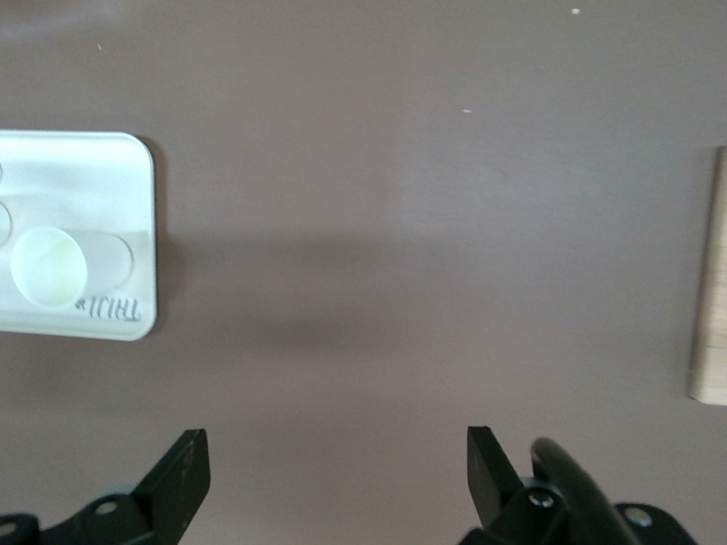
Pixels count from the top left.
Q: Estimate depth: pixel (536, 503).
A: 101 millimetres.
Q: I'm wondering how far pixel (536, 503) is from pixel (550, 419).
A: 385 millimetres.
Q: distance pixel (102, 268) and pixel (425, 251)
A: 317 millimetres.
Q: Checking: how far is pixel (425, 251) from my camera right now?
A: 439 millimetres.
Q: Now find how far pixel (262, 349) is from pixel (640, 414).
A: 390 millimetres.
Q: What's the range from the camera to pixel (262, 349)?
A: 474 millimetres.
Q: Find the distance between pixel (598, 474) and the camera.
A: 445 millimetres.
